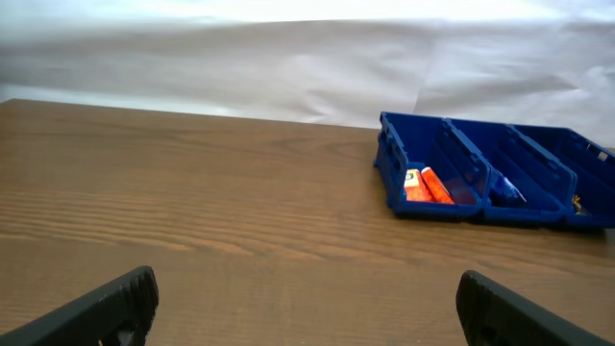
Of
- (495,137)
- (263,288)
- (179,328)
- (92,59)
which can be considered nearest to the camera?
(179,328)

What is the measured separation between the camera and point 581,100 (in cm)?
58.1

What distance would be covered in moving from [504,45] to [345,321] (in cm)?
53.3

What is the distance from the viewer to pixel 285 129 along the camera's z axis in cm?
58.8

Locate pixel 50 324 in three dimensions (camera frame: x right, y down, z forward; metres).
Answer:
(-0.053, 0.032, 0.065)

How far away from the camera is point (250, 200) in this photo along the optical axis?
0.40 m

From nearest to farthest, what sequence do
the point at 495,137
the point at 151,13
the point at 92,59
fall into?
the point at 495,137 < the point at 151,13 < the point at 92,59

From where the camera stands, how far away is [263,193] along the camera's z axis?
41.2 centimetres

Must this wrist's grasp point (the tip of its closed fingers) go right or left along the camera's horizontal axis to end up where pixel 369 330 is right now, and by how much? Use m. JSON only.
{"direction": "right", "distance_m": 0.058}

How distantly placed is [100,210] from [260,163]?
21.5 cm

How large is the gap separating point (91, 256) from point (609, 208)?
2.018 ft

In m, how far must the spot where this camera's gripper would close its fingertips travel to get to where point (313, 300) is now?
0.20

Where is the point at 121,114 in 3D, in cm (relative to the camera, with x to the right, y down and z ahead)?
(-33.8, -11.2, 58.4)

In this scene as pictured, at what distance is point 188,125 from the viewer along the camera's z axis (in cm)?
57.0

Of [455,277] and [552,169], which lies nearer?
[455,277]

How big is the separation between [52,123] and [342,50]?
20.44 inches

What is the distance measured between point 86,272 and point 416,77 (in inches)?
22.06

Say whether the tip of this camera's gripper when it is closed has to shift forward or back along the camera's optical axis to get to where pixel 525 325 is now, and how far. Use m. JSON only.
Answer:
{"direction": "back", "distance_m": 0.032}

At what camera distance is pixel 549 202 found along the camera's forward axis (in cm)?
37.4

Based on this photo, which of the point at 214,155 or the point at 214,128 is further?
the point at 214,128

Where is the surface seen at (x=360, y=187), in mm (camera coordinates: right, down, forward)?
(85, 20, 442)

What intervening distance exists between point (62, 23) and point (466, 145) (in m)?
0.68

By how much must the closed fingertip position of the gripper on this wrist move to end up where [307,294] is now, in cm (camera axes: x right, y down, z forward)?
(0.6, 7.5, 19.0)

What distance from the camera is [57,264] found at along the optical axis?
0.958 feet

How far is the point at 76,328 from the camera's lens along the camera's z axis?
0.227ft

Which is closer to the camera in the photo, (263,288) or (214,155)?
(263,288)

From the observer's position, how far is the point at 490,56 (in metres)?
0.54
